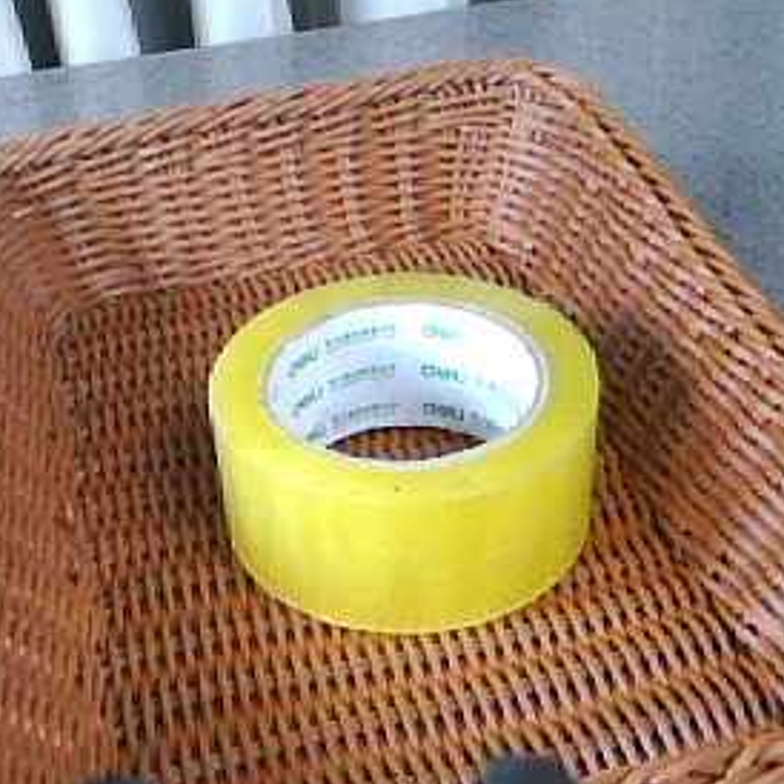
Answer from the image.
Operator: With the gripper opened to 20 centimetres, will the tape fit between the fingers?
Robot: yes
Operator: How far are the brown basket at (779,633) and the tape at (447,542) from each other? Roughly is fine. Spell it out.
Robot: nine centimetres
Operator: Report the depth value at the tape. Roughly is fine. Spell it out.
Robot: thirty-six centimetres
